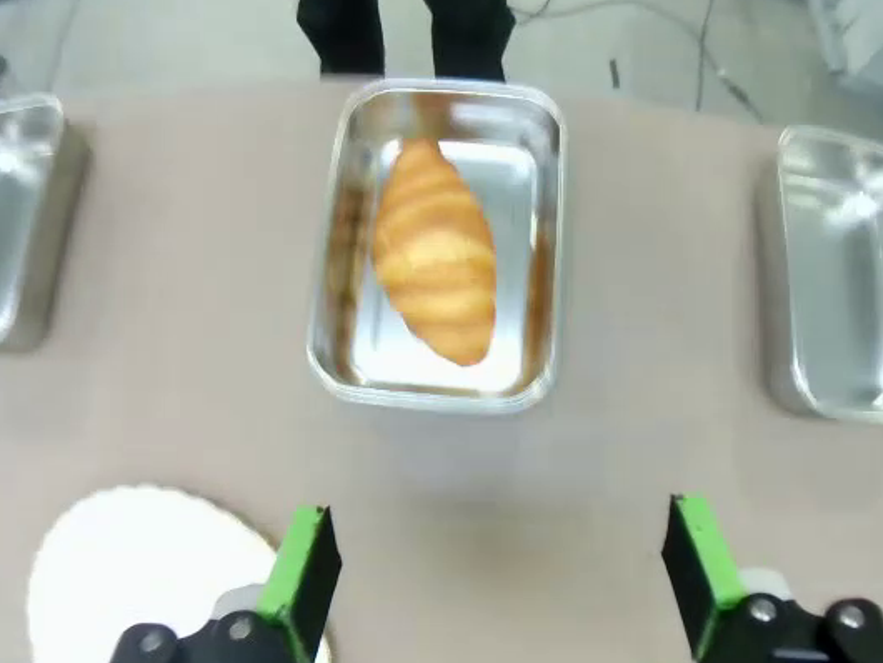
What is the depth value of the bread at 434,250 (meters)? 0.316
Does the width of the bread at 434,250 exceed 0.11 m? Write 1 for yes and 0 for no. 0
